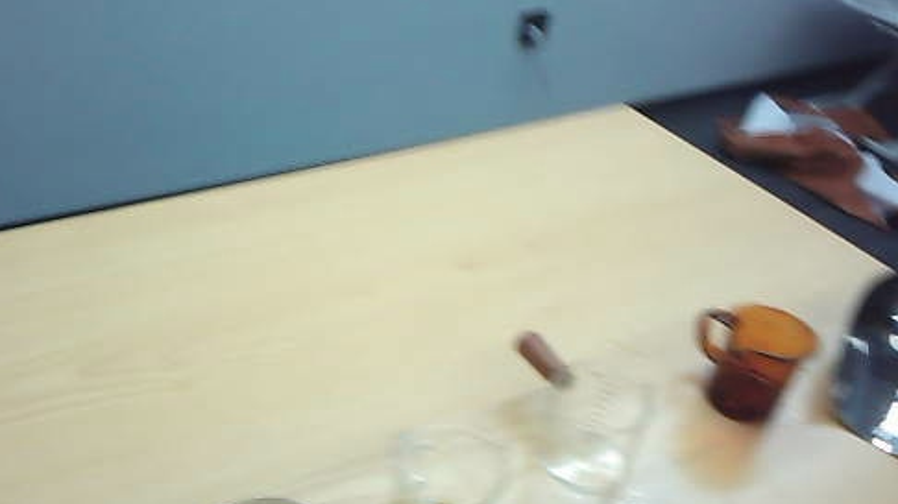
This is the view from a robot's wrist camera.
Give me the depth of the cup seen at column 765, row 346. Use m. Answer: 0.547
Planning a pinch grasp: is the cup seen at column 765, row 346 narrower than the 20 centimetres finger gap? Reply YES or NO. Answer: YES.
